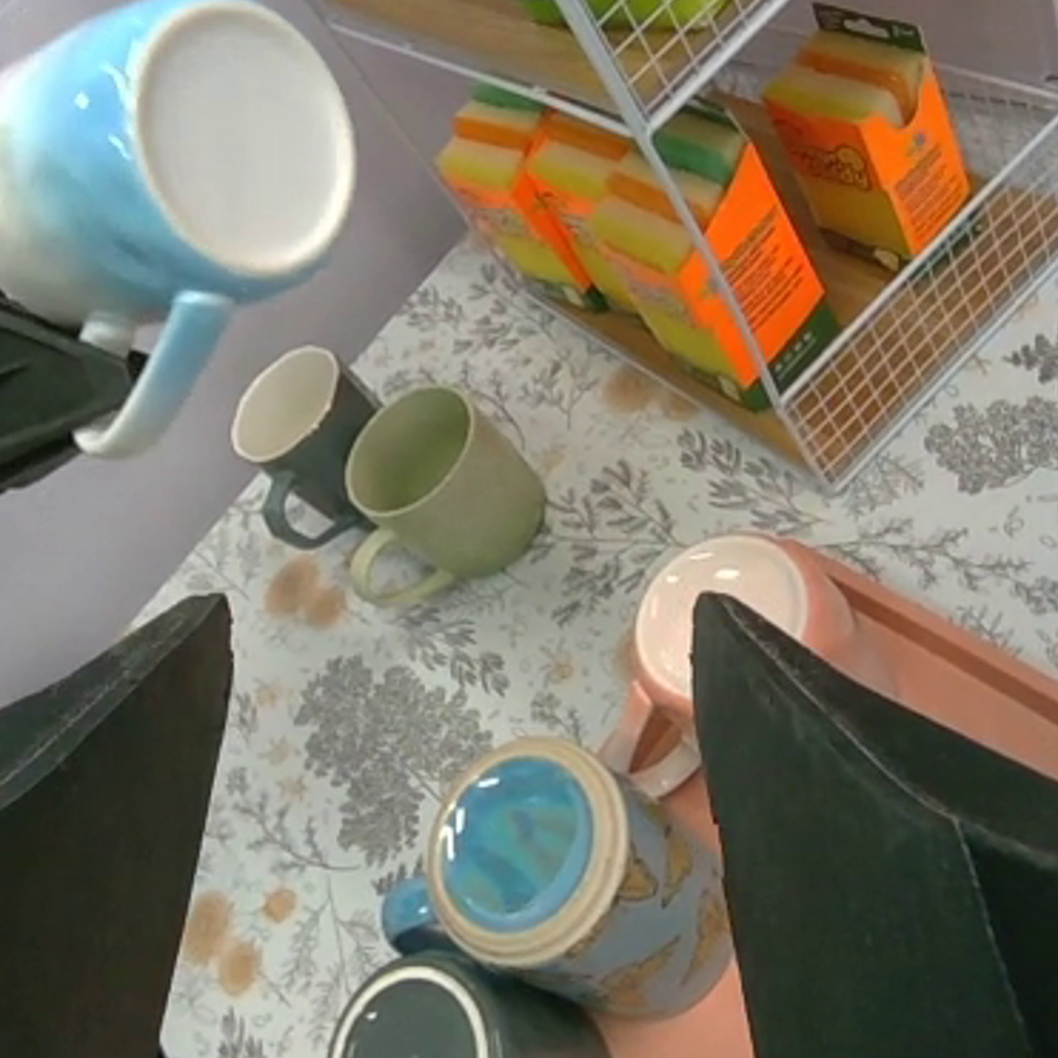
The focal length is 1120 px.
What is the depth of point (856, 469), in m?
0.56
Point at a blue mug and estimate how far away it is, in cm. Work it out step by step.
Position in the image: (560, 879)
Edge pixels: (541, 984), (604, 768)
Span in pixels = √((604 - 541)² + (984 - 768)²) = 225 px
Real span ≈ 7.8 cm
Distance from the camera = focal length · real span / span in pixels = 1120 · 7.8 / 225 = 38.8 cm
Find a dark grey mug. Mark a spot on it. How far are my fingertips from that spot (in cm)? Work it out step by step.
Where the fingertips would meet: pixel (458, 621), depth ≈ 14.9 cm
Dark grey mug: pixel (300, 414), depth ≈ 67.1 cm
Forward = object depth - fingertip depth = 67.1 - 14.9 = 52.2 cm
Right of the fingertips ≈ -9.9 cm
Down from the fingertips ≈ -5.6 cm
Straight-line distance = √(forward² + right² + down²) = √(52.2² + (-9.9)² + (-5.6)²) = 53.4 cm
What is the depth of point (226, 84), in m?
0.29
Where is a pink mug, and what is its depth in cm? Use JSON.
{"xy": [774, 577], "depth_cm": 43.4}
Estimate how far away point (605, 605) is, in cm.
60.6
